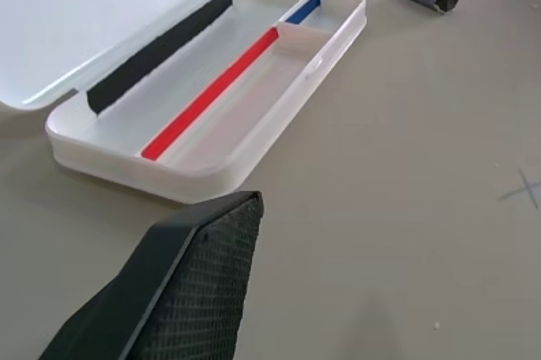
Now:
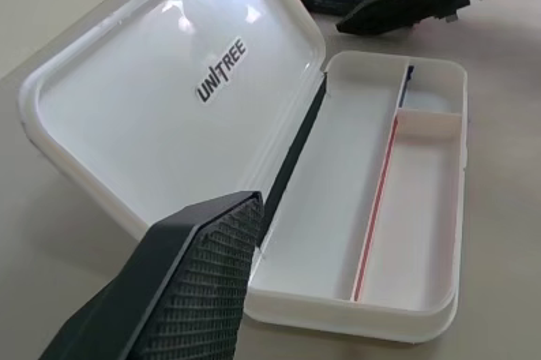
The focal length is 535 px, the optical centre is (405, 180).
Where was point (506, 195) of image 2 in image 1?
out of view
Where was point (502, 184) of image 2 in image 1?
out of view
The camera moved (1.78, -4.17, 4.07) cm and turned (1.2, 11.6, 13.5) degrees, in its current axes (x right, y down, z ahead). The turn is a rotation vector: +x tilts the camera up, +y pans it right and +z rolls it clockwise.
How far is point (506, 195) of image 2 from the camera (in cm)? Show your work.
In image 1: out of view, so can't triangulate
Estimated depth ≈ 27.3 cm
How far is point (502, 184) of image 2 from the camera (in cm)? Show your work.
In image 1: out of view, so can't triangulate
Estimated depth ≈ 27.9 cm
